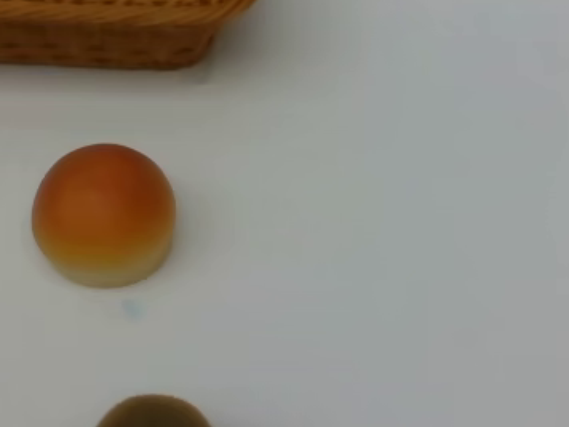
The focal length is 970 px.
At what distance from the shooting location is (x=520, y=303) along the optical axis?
0.461 m

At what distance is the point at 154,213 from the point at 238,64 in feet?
0.479

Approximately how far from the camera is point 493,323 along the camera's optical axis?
1.488 feet

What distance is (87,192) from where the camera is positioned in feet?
1.401

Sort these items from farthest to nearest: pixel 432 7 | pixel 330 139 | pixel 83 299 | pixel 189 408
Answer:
1. pixel 432 7
2. pixel 330 139
3. pixel 83 299
4. pixel 189 408

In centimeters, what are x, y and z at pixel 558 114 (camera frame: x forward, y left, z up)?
(54.3, -15.1, 5.5)

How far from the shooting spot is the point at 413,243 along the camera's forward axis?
479 mm

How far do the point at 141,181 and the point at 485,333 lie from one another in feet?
0.558

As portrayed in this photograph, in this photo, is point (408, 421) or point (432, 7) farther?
point (432, 7)

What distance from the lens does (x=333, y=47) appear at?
1.859ft

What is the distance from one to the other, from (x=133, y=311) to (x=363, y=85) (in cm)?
19.3

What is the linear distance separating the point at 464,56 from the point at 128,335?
0.262 m

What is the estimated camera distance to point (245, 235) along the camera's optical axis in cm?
47.6

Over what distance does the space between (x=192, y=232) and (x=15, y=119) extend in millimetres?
122

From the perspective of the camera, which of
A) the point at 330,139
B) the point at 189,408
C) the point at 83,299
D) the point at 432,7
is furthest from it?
the point at 432,7

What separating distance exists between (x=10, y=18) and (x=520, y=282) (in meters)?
0.280

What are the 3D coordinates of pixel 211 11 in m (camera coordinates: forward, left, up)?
(0.481, 0.036, 0.101)

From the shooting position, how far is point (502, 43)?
57.7 cm

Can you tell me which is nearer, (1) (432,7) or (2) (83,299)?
(2) (83,299)

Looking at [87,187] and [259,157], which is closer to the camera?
[87,187]

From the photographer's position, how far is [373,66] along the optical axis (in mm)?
558

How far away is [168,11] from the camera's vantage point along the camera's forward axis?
47.9 cm

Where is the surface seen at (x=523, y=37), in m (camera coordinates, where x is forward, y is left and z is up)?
(0.582, -0.142, 0.105)
